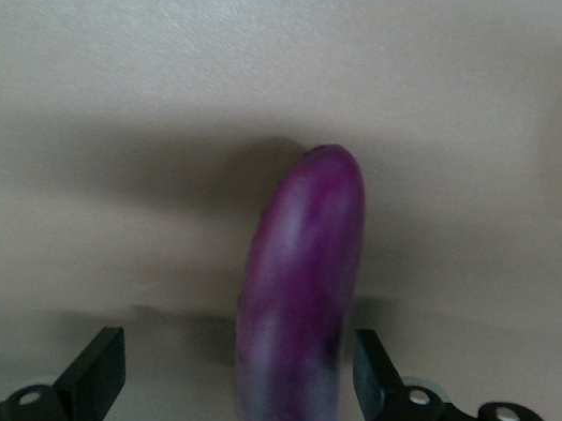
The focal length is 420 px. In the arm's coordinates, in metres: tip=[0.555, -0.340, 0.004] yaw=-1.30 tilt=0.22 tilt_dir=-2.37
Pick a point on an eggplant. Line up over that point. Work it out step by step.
Eggplant: at (305, 276)
Where the gripper would land: (240, 340)
Offset right in the picture ≈ 0.019 m
Offset up in the picture ≈ 0.043 m
Picture right, in the arm's axes = (cos(yaw), sin(yaw)) = (cos(-1.30), sin(-1.30)) = (0.267, -0.964)
Picture up, in the arm's axes = (-sin(yaw), cos(yaw)) = (0.964, 0.267)
Move = offset right × picture right + offset up × picture up = 0.019 × (0.267, -0.964) + 0.043 × (0.964, 0.267) = (0.047, -0.007) m
New position = tip + move = (0.555, -0.340) + (0.047, -0.007) = (0.602, -0.347) m
Distance to move = √(0.047² + (-0.007)²) = 0.048 m
Lined up to begin with (within 0.02 m)? 0.048 ≥ 0.02, so no
